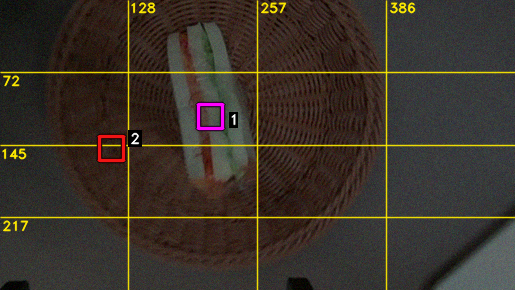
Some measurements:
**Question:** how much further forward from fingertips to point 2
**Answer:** 28cm

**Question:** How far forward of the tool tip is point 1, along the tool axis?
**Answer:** 17cm

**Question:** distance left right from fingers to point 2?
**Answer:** 9cm left

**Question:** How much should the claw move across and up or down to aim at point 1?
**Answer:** 1cm right, 4cm up

